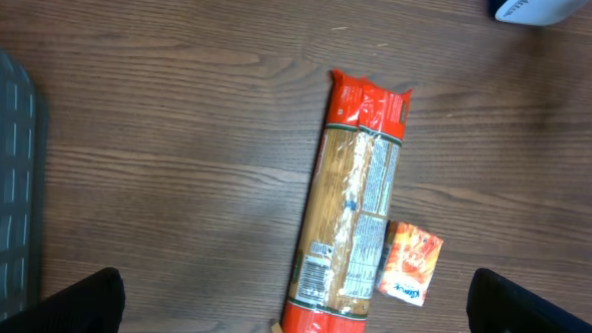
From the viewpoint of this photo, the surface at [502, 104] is 394 millimeters away.
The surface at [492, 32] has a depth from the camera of 403 millimeters.
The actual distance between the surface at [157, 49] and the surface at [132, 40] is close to 28 millimeters.
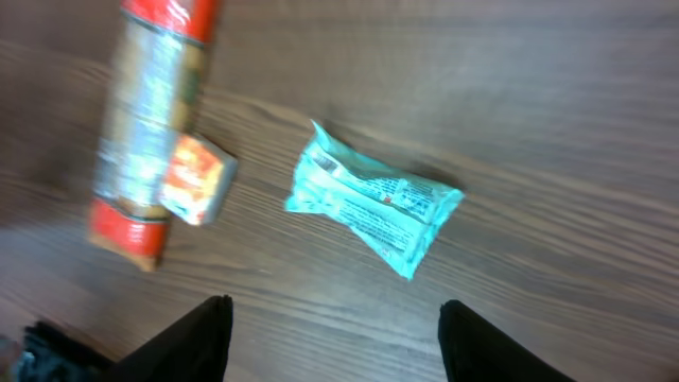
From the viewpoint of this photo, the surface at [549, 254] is 258 millimeters away.
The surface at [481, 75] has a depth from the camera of 254 millimeters.
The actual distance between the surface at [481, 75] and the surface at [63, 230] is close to 511 millimeters.
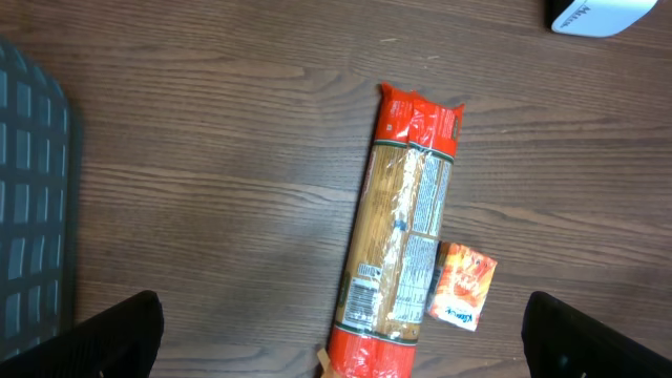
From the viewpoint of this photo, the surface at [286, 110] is 352 millimeters away.
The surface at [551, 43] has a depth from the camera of 397 millimeters.
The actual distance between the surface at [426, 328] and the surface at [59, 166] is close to 370 millimeters.
